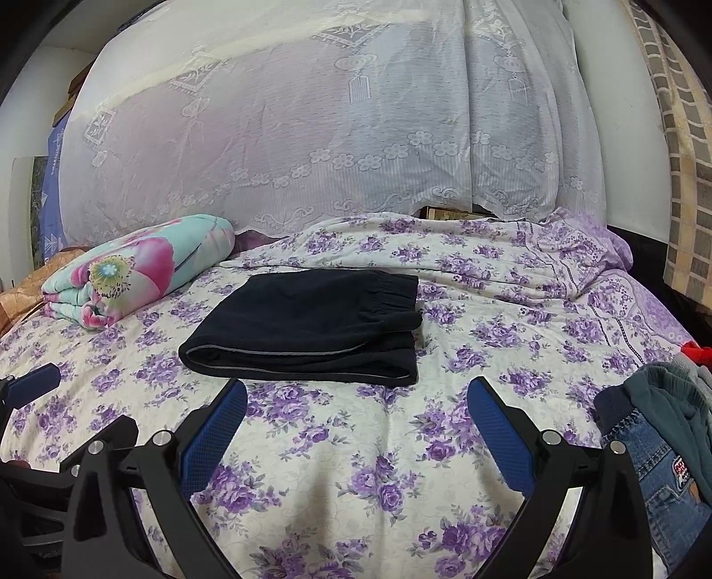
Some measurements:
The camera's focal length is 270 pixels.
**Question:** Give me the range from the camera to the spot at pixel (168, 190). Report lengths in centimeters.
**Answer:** 60.7 cm from the camera.

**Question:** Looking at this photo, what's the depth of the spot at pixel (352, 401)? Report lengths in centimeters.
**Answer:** Estimated at 22.3 cm.

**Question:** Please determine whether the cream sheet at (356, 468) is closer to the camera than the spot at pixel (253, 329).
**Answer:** Yes

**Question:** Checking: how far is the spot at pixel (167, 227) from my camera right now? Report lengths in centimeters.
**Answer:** Looks like 49.5 cm.

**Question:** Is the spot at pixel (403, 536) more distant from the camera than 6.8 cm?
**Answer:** Yes

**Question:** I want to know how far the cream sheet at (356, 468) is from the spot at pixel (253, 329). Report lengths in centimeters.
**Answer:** Estimated: 18.6 cm.

